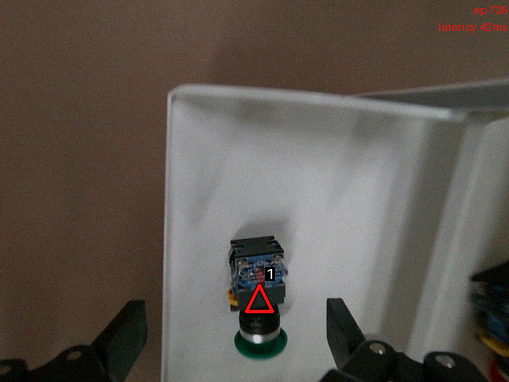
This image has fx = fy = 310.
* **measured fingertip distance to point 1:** 0.030 m.
